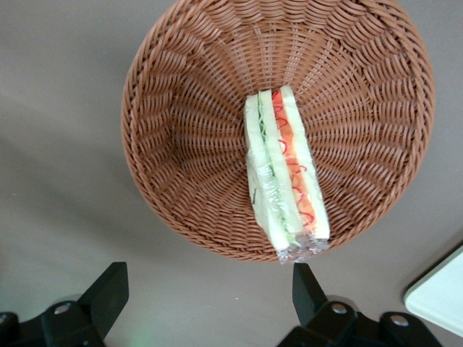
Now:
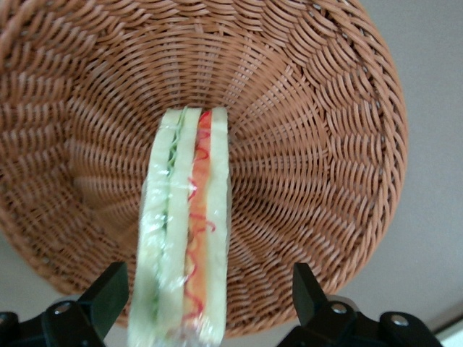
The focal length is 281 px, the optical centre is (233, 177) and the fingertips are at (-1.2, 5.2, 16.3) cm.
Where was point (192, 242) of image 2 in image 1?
[293, 180]
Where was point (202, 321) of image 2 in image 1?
[315, 226]
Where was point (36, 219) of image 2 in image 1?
[169, 196]
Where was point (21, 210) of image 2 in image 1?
[160, 190]
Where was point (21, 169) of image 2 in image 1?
[154, 163]
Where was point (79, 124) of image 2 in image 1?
[182, 122]
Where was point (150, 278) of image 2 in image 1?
[275, 206]
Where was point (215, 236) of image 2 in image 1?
[308, 173]
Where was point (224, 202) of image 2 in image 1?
[307, 150]
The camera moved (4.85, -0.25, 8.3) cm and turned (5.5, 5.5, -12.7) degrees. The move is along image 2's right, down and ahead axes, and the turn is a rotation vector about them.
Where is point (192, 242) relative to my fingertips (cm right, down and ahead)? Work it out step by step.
Match in image 1: (293, 180)
Lens distortion: small
Without the rotation = (293, 180) rotated by (-5.5, -5.5, 12.7) degrees = (261, 217)
Shift in x = 261 - 192 = 69 px
Pixels from centre = 261 - 233 = 28 px
Depth = (focal length × move right - pixels from centre × move ahead) / shift = (281 × 4.85 - 28 × 8.3) / 69 = (1362.85 - 232.4) / 69 = 1130.45 / 69 = 16.4 cm
Right of the camera = (x - centre x) × depth / focal length = (192 - 233) × 16.4 / 281 = -2.4 cm
Down from the camera = (y - centre y) × depth / focal length = (242 - 177) × 16.4 / 281 = 3.8 cm
From the fingertips = (right, down, depth) - fingertips = (-2.4, 3.8, 16.4) - (-1.2, 5.2, 16.3) = (-1.2, -1.4, 0.1) cm
If I closed now, would that point be between the fingertips? maybe
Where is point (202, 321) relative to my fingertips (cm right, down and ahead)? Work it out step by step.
Match in image 1: (315, 226)
Lens distortion: small
Without the rotation = (315, 226) rotated by (-5.5, -5.5, 12.7) degrees = (273, 267)
Shift in x = 273 - 202 = 71 px
Pixels from centre = 273 - 233 = 40 px
Depth = (focal length × move right - pixels from centre × move ahead) / shift = (281 × 4.85 - 40 × 8.3) / 71 = (1362.85 - 332) / 71 = 1030.85 / 71 = 14.5 cm
Right of the camera = (x - centre x) × depth / focal length = (202 - 233) × 14.5 / 281 = -1.6 cm
Down from the camera = (y - centre y) × depth / focal length = (321 - 177) × 14.5 / 281 = 7.4 cm
From the fingertips = (right, down, depth) - fingertips = (-1.6, 7.4, 14.5) - (-1.2, 5.2, 16.3) = (-0.4, 2.2, -1.8) cm
If I closed now, would that point be between the fingertips? no
